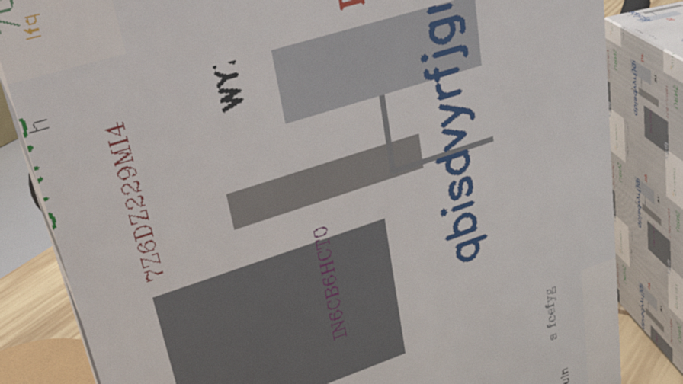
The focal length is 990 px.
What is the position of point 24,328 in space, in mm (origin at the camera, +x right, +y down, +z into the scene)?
(-191, 82, 595)

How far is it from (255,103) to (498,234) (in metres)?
0.10

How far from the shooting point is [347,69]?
29.3 cm

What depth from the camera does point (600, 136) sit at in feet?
1.11

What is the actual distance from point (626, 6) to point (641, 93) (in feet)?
1.67

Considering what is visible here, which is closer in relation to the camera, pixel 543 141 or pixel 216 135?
pixel 216 135

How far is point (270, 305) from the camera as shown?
0.31 meters

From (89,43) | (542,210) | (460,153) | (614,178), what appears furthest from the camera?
(614,178)

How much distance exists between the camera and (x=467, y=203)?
0.33 meters

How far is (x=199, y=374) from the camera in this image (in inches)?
12.11

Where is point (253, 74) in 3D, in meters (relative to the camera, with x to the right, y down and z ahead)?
(-0.025, -0.034, 0.282)

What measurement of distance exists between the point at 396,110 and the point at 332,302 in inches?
2.57

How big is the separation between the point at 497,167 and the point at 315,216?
2.57 inches

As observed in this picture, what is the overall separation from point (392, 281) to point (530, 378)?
76 millimetres

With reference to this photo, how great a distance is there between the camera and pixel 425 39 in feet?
0.98

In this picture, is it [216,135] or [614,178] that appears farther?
[614,178]

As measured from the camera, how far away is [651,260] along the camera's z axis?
461 millimetres

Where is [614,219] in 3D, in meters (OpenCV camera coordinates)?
(0.137, 0.014, 0.495)

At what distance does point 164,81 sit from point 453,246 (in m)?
0.12

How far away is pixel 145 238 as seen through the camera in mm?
285

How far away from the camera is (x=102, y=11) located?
0.850 feet

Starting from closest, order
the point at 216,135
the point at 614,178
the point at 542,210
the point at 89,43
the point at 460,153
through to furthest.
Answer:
the point at 89,43 < the point at 216,135 < the point at 460,153 < the point at 542,210 < the point at 614,178
